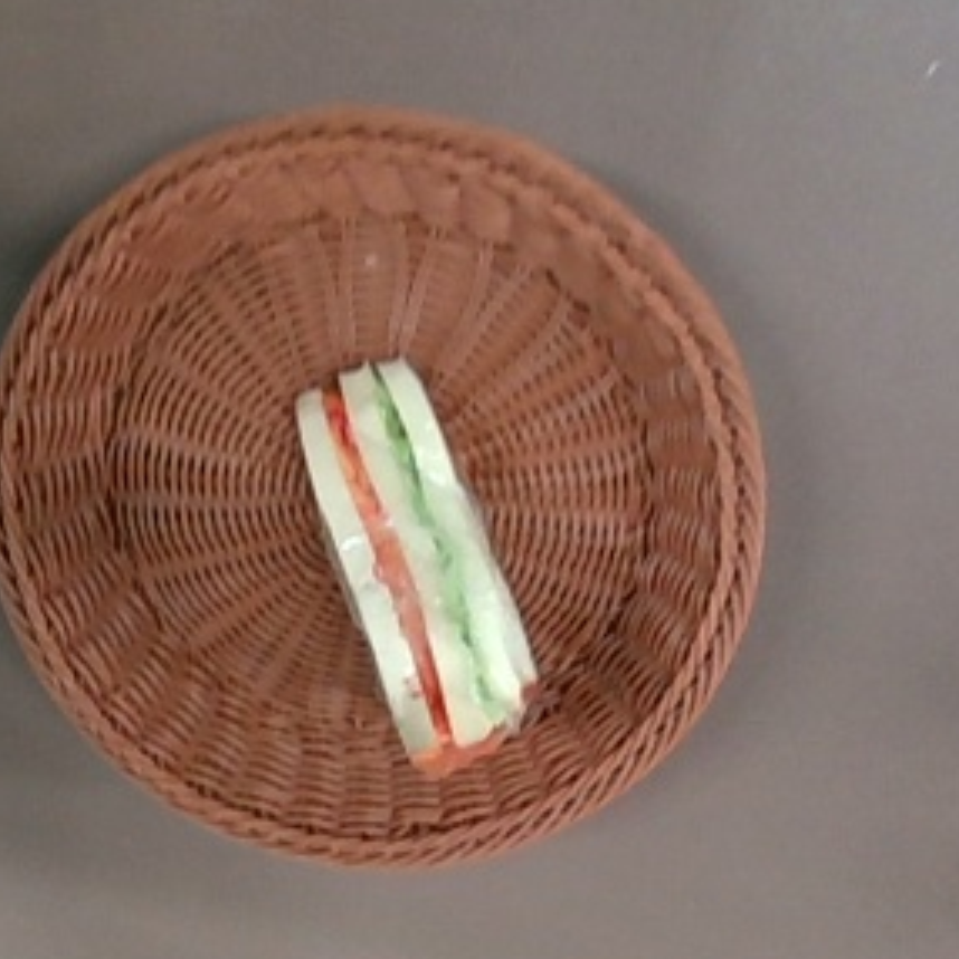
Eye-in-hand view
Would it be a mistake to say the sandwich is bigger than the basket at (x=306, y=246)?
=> yes
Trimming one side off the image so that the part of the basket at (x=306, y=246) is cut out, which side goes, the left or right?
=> left
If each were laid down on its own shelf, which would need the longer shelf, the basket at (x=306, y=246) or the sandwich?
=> the basket
